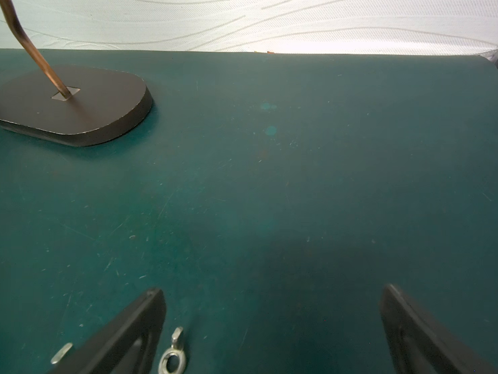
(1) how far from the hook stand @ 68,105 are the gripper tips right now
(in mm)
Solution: 338 mm
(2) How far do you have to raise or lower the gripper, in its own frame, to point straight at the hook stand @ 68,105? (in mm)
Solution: 37 mm up
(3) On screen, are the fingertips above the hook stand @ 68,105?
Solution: no
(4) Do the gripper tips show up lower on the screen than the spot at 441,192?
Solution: yes
